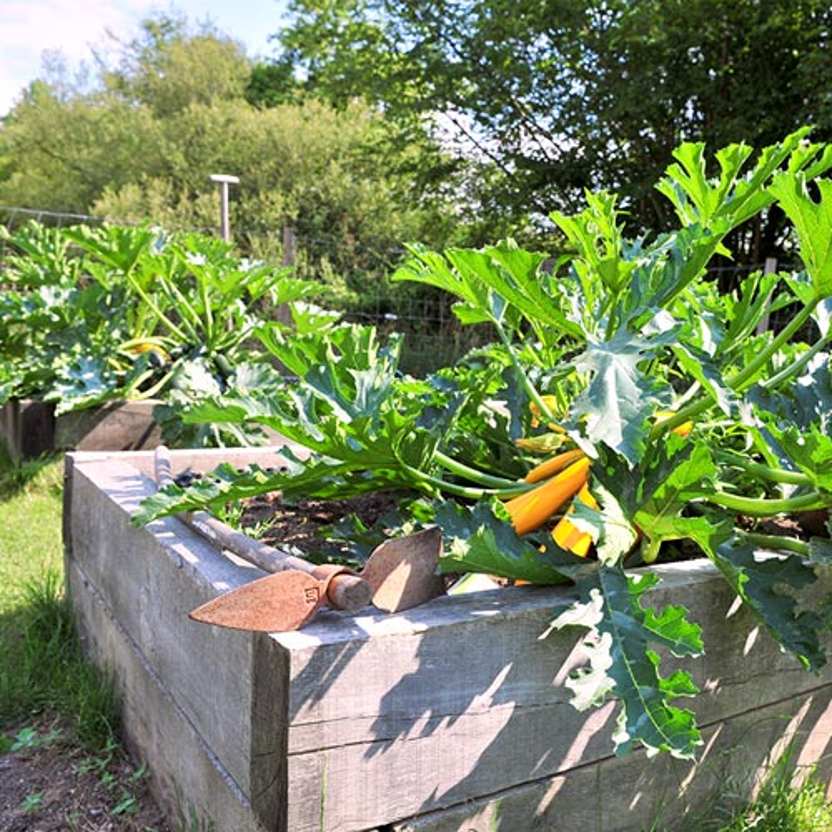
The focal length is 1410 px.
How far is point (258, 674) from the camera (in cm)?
179.8
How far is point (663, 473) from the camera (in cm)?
188.4
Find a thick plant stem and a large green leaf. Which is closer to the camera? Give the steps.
Thick plant stem: at (742, 373), depth ≈ 198.9 cm
Large green leaf: at (634, 661), depth ≈ 177.7 cm
Comparison: 177.7 < 198.9
Closer: large green leaf
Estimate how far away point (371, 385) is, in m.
2.04
